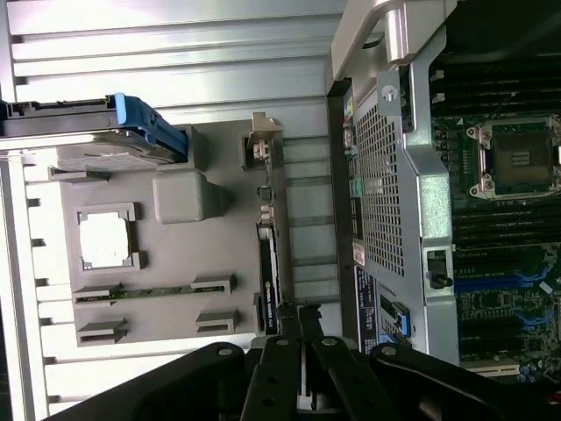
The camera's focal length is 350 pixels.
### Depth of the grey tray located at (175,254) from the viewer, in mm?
About 335 mm

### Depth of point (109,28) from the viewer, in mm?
About 334 mm

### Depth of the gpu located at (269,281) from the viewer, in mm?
About 264 mm

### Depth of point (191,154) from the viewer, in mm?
About 295 mm

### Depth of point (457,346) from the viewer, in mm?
About 176 mm

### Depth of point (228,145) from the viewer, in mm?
About 334 mm

